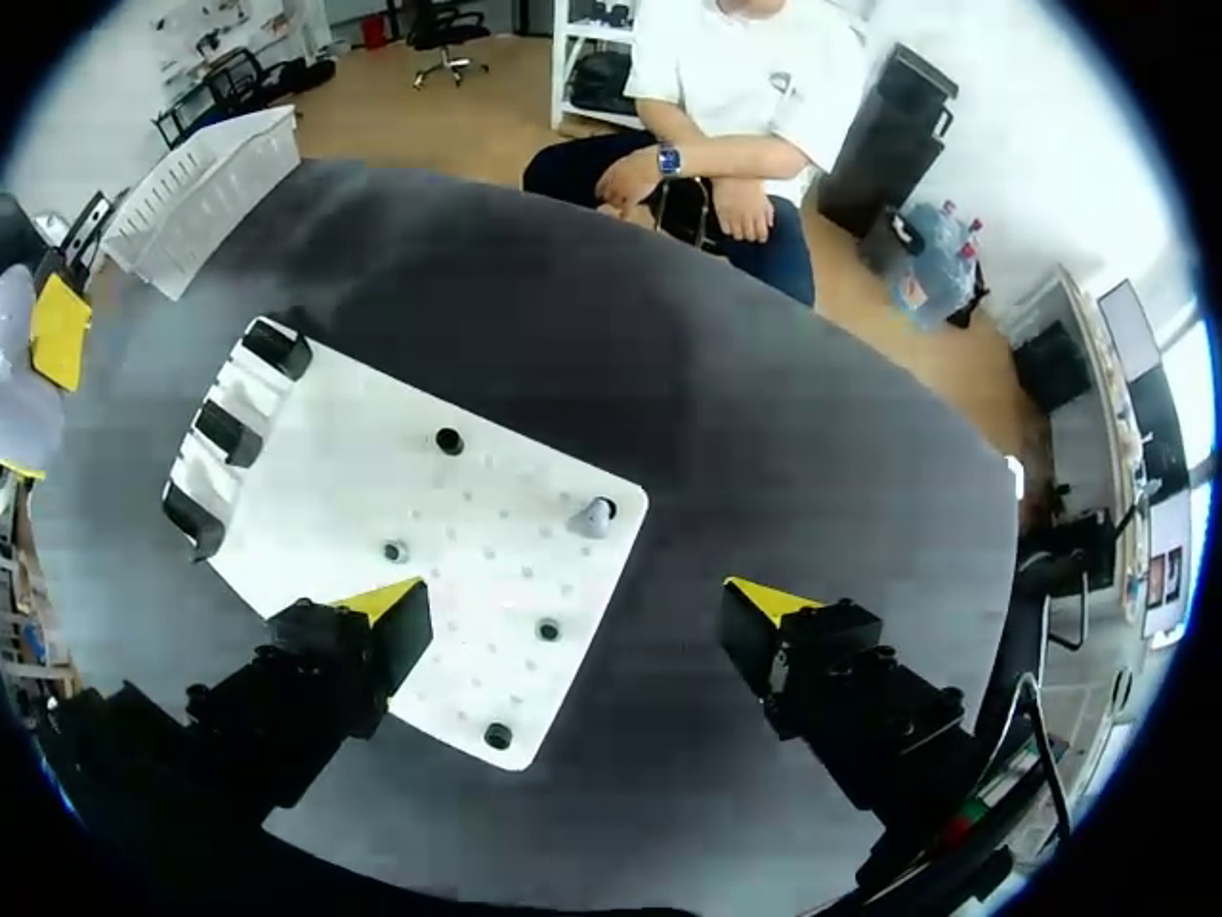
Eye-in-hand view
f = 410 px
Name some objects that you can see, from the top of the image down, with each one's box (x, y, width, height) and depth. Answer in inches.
1. blue wristwatch: [657, 143, 25, 35]; 19.1 in
2. white plastic board: [170, 342, 477, 428]; 7.3 in
3. grey plastic cone: [567, 497, 46, 42]; 7.0 in

